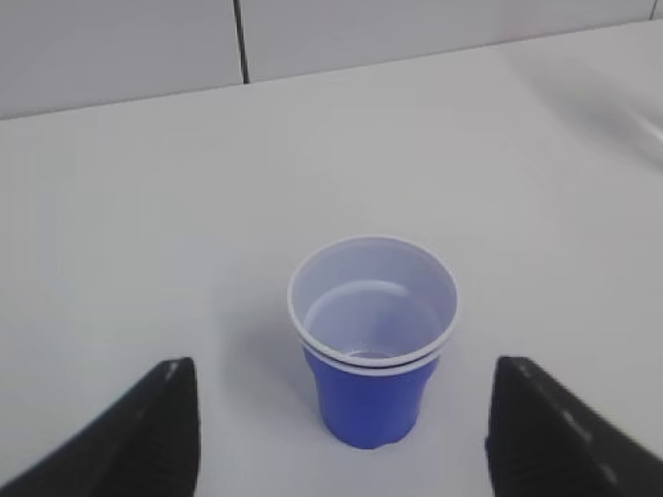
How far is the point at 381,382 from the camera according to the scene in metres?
0.26

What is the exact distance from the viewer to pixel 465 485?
0.986ft

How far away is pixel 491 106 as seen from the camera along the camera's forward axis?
0.52 meters

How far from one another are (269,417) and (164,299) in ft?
0.34

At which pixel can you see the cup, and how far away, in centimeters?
(371, 336), 30.6 centimeters

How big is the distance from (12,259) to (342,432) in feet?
0.81

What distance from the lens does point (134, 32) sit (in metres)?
0.51

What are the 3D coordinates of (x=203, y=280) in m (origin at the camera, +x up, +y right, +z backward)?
(-0.020, -0.078, -0.396)

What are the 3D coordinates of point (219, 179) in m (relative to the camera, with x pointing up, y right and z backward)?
(0.050, -0.081, -0.465)

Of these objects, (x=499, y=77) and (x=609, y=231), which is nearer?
(x=609, y=231)

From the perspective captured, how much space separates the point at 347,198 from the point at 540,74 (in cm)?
22.2

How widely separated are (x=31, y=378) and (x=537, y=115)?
1.294 ft

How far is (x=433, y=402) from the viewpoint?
332mm

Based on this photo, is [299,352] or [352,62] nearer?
[299,352]

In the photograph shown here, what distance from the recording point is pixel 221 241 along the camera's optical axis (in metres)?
0.42

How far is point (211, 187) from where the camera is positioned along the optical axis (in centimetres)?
46.0

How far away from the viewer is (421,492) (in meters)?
0.30

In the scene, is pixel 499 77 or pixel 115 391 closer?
pixel 115 391
